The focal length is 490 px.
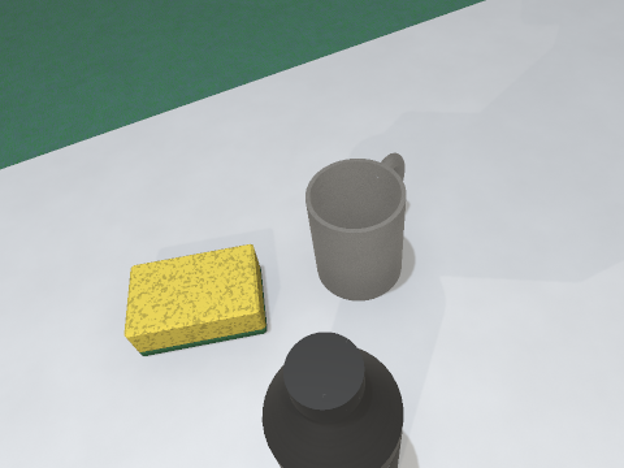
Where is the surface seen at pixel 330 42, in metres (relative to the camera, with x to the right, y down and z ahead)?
(0.084, -0.849, 2.178)

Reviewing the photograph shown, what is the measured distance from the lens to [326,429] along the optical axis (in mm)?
186

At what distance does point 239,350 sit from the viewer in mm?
346

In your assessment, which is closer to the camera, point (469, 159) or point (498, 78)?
point (469, 159)

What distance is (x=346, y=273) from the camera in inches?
13.17

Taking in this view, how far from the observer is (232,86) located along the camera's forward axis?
2.045 meters

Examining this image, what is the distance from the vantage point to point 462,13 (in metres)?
0.590

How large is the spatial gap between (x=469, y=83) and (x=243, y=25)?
2.077 metres

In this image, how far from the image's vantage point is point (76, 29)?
2480mm

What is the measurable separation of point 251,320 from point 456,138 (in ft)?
0.855

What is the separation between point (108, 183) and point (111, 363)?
0.187 meters

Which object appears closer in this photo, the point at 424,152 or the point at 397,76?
the point at 424,152

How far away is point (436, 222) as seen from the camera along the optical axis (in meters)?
0.398

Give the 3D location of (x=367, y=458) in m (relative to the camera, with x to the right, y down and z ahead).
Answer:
(0.022, 0.089, 0.194)

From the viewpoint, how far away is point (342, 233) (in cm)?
30.0

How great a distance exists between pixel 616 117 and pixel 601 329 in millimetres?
231

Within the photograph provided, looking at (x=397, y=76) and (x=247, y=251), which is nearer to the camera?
(x=247, y=251)
